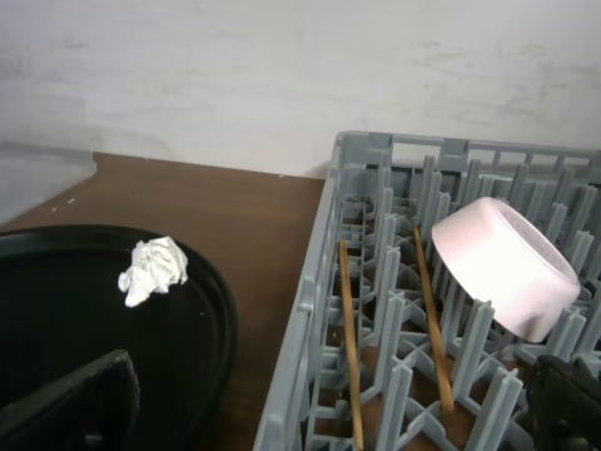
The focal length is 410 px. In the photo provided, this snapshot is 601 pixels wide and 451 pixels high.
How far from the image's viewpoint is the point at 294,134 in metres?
0.631

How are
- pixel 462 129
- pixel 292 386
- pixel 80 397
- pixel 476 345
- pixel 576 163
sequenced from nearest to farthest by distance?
pixel 80 397 < pixel 292 386 < pixel 476 345 < pixel 576 163 < pixel 462 129

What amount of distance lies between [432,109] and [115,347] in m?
0.478

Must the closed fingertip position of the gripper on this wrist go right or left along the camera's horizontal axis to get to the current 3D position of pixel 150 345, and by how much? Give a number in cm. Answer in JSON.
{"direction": "left", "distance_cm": 12.8}

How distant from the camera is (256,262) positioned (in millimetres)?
452

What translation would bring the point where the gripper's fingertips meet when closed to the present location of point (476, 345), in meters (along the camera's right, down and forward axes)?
(0.111, 0.045, 0.167)

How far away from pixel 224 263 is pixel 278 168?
26.0 cm

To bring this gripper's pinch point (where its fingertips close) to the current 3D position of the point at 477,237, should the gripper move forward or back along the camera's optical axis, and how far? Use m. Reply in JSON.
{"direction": "forward", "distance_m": 0.189}

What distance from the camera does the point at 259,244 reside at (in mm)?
483

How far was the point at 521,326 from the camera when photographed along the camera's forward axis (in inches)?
10.71

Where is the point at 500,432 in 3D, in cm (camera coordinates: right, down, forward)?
(10.7, 11.1, 20.9)

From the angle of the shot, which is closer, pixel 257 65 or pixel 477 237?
pixel 477 237

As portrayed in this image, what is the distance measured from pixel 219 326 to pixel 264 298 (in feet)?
0.198

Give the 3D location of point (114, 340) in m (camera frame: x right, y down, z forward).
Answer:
(-0.154, 0.095, 0.347)

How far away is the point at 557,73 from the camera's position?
1.618ft

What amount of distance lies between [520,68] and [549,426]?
1.774 ft

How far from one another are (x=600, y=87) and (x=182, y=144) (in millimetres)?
614

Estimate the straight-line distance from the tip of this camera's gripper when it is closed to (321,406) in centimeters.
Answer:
20.2

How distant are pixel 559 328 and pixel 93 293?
0.395 m

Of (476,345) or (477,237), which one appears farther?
(477,237)

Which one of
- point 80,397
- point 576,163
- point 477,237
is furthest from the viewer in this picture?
point 576,163

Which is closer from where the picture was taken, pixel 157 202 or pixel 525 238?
pixel 525 238

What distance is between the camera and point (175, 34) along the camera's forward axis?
0.606m

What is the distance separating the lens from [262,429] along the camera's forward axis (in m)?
0.165

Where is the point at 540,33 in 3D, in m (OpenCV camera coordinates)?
(0.297, -0.238, 0.479)

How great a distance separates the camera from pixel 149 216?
538 millimetres

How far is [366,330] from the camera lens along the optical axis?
1.091 ft
